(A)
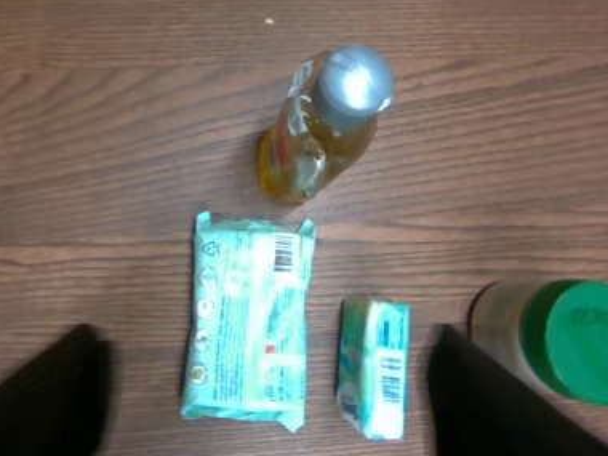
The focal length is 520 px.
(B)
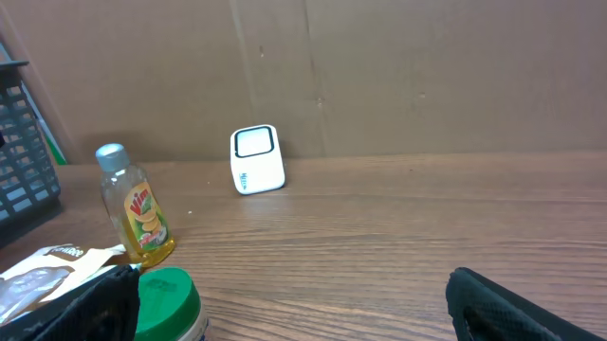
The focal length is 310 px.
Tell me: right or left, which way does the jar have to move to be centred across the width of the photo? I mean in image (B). right
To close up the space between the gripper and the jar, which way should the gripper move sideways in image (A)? right
